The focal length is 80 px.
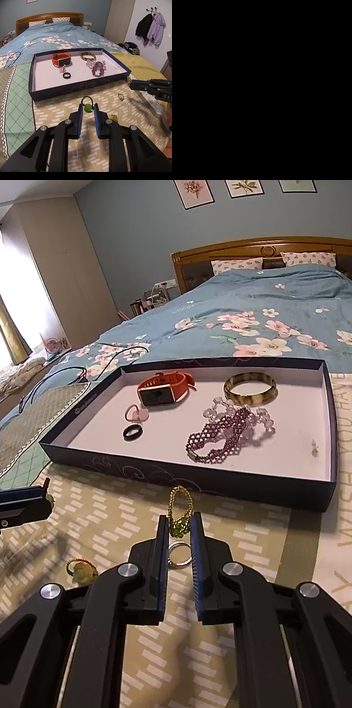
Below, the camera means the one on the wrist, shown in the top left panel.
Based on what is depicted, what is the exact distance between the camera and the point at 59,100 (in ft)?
0.554

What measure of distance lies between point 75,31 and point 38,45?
888 mm

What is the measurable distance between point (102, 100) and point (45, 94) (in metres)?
0.126

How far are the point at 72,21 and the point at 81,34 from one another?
1.115 m

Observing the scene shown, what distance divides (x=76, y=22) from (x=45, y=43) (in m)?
1.816

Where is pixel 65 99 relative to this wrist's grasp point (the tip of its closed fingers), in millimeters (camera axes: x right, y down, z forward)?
(-48, -4, 43)

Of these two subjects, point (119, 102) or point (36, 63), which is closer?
point (119, 102)

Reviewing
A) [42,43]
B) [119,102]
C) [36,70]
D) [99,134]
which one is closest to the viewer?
[99,134]

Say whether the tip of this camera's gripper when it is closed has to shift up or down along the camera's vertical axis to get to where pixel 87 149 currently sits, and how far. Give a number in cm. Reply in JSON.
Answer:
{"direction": "down", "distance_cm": 7.3}

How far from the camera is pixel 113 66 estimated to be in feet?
1.001

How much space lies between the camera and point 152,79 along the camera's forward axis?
0.518 ft

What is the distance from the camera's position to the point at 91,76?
0.239 m

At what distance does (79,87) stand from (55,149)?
0.147 m

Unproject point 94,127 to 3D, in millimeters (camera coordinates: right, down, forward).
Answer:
(16, 78, 138)

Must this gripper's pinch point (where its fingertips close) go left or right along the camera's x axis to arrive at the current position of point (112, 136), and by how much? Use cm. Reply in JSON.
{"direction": "right", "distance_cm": 2.0}

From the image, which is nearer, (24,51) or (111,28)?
(24,51)

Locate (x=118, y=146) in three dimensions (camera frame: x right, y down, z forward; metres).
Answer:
(0.024, 0.046, 0.045)

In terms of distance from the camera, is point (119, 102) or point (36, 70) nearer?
point (119, 102)

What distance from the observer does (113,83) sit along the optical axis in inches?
9.21

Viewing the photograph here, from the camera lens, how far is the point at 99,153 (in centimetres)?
10.3

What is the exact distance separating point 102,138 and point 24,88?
210mm

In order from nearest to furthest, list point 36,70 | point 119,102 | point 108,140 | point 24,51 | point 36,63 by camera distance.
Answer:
point 108,140 → point 119,102 → point 36,70 → point 36,63 → point 24,51

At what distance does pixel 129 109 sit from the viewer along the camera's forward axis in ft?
0.579

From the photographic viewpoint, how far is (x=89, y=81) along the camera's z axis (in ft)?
0.602

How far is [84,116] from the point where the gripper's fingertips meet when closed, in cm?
3.5

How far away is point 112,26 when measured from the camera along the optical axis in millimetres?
1850

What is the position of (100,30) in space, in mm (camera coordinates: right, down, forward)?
(455, -1831, 2186)
